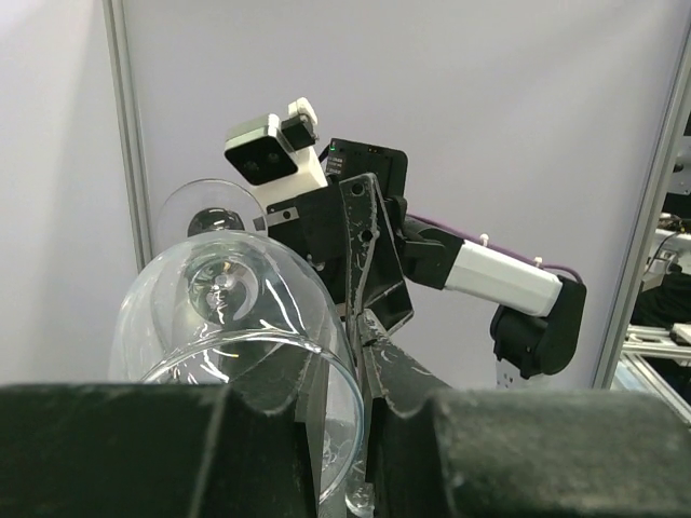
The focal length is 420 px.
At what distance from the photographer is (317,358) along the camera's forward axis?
10.0 centimetres

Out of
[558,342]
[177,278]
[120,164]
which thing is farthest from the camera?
[120,164]

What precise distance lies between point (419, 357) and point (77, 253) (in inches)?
28.78

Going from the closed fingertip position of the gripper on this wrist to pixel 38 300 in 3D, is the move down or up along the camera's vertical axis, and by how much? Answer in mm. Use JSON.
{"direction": "down", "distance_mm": 44}

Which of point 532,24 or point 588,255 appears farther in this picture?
point 588,255

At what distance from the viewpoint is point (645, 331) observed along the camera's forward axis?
1.398 meters

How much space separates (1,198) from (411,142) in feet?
2.232

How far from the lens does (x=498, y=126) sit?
0.773m

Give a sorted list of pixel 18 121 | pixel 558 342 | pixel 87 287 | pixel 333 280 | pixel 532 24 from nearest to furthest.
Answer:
1. pixel 333 280
2. pixel 558 342
3. pixel 18 121
4. pixel 532 24
5. pixel 87 287

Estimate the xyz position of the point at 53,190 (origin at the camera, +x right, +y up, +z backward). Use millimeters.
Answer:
(-510, 126, -723)

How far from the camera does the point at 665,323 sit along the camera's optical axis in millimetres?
1438

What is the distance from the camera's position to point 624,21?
0.706 meters

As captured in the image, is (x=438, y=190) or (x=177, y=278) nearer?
(x=177, y=278)

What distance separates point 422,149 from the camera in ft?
2.613

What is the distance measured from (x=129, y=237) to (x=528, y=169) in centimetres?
84.6

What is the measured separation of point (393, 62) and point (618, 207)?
51.0 centimetres

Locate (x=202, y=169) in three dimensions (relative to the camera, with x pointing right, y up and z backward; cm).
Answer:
(-29.3, 18.9, -85.2)

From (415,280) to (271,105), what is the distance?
544mm

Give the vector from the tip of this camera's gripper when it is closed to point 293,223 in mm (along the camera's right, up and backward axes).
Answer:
(-38, 48, -165)

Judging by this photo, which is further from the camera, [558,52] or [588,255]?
[588,255]

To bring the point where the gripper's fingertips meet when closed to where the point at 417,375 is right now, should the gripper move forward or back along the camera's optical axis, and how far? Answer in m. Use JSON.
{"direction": "back", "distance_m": 0.063}

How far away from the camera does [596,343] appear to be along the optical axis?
2.966ft

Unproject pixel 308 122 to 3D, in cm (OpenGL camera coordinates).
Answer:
(-2.7, 9.9, -29.6)

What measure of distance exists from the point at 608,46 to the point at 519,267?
0.513 metres

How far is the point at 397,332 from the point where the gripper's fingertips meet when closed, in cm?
81.1

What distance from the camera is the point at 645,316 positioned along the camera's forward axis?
148.2 centimetres

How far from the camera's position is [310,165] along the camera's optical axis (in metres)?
0.306
